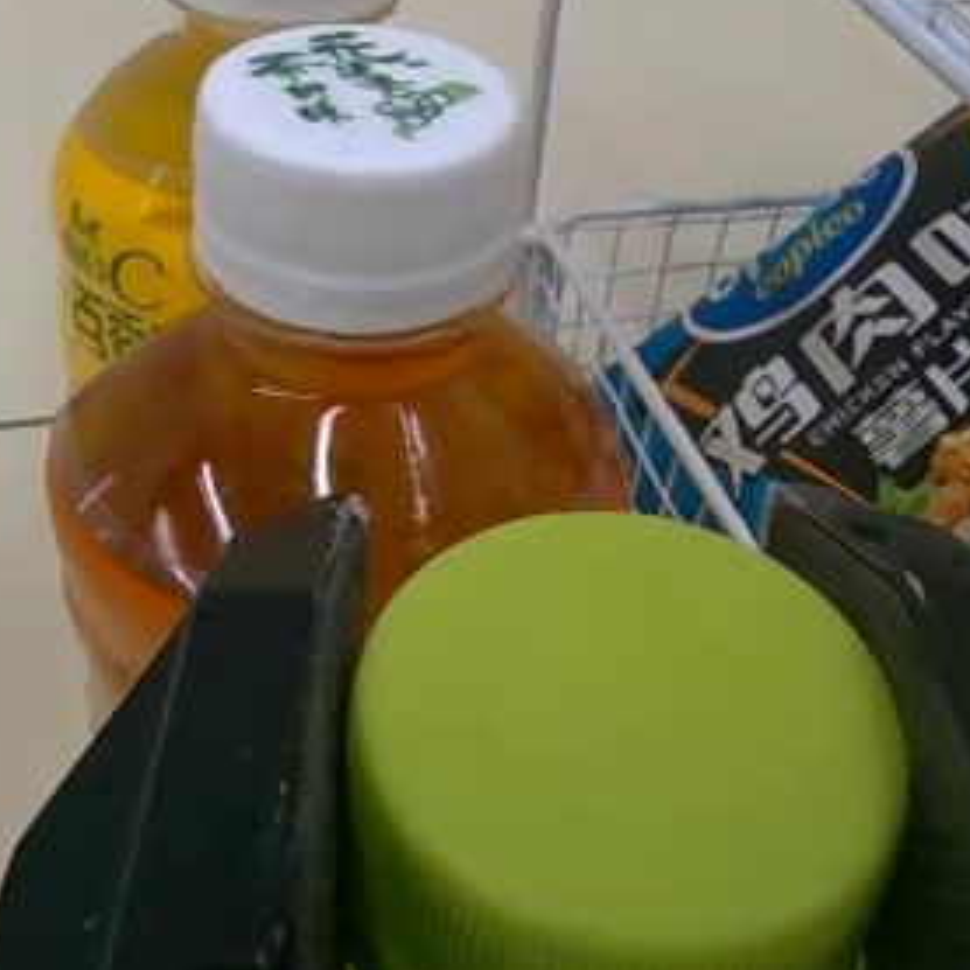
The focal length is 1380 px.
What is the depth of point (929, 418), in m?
0.21
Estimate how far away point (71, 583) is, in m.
0.14
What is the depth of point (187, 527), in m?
0.13
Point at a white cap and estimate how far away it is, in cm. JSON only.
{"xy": [358, 173], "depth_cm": 11.2}
